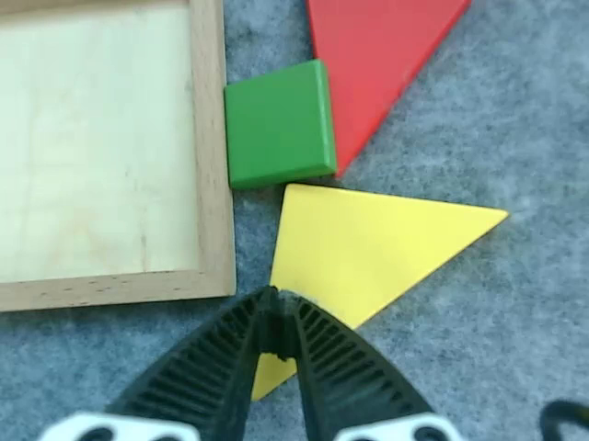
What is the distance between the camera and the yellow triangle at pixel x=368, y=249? ~12.5 cm
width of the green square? ~3.5 cm
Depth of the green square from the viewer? ~13.2 cm
